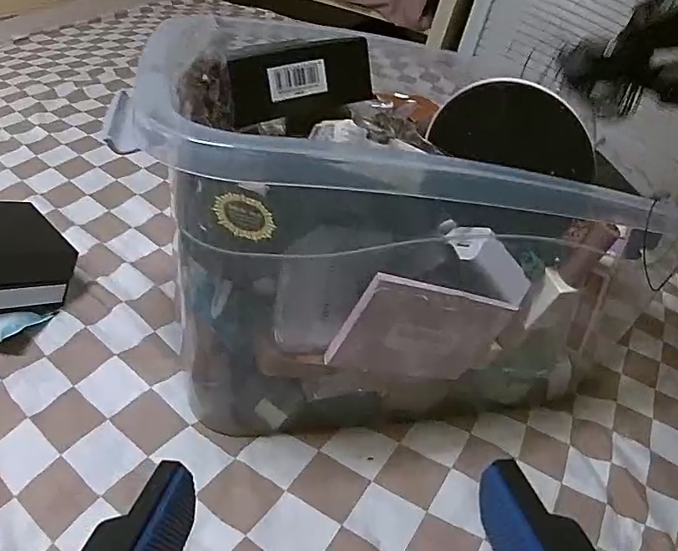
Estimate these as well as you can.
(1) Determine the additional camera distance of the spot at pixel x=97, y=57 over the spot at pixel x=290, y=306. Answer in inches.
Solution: approx. 22.5 inches
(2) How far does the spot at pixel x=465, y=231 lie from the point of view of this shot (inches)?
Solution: approx. 9.3 inches
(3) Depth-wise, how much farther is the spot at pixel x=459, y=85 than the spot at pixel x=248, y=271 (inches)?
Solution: approx. 8.2 inches
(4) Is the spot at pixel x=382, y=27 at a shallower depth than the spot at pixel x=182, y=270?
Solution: no
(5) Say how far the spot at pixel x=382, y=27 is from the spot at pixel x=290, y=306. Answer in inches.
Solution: approx. 46.2 inches
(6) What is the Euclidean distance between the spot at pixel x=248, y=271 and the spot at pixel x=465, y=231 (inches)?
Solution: approx. 4.0 inches
